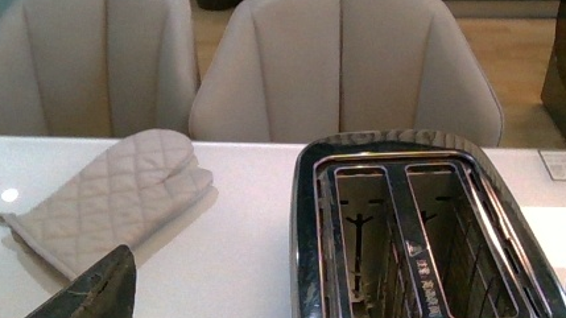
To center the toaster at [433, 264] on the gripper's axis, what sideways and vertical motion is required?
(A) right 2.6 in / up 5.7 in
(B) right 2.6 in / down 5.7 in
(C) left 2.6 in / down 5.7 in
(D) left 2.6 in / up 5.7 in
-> (B) right 2.6 in / down 5.7 in
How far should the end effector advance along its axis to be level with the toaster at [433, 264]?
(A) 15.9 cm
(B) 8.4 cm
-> (A) 15.9 cm
